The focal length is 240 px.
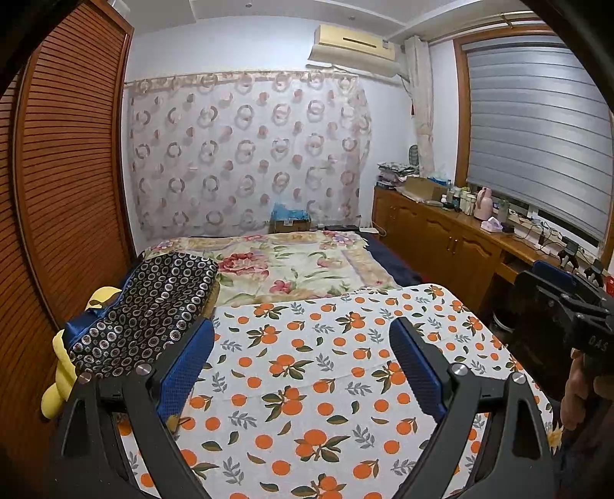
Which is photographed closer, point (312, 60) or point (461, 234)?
point (461, 234)

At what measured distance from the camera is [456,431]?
0.040 m

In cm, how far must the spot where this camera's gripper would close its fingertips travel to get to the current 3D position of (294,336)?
26.2

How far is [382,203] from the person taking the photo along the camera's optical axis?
2.090 m

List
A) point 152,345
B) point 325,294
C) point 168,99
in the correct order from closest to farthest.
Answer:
point 152,345, point 325,294, point 168,99

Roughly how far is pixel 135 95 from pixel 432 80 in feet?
8.665

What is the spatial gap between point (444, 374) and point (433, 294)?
0.487 m

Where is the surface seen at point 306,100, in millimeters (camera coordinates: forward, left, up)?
(1701, -47, 1341)

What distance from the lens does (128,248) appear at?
103.9cm

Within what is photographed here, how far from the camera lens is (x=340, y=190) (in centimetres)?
209.1

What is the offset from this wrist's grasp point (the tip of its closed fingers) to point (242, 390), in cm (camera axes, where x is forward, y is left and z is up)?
(14.6, 7.8, -14.2)

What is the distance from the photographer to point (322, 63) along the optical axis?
1.561 meters

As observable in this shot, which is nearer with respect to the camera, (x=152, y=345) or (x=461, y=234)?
(x=152, y=345)

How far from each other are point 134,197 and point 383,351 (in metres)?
2.222

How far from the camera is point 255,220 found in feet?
6.755

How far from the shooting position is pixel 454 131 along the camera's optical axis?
1.469 meters

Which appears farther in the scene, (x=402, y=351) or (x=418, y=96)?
(x=418, y=96)

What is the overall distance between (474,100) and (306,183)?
1.699m

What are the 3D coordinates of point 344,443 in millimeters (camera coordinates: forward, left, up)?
(207, -50, -212)

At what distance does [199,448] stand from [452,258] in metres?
1.598

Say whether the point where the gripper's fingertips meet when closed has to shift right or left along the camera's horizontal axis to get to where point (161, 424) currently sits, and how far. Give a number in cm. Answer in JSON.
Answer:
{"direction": "left", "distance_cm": 3.8}

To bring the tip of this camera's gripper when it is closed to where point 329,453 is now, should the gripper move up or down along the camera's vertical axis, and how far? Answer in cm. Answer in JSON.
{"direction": "down", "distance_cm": 18.6}

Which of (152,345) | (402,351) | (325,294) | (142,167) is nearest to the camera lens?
(402,351)

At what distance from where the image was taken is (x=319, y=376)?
0.996 ft

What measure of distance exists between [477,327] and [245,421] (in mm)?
453

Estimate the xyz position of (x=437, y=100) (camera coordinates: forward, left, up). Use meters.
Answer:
(1.518, -1.225, 1.412)

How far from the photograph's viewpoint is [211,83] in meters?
1.463
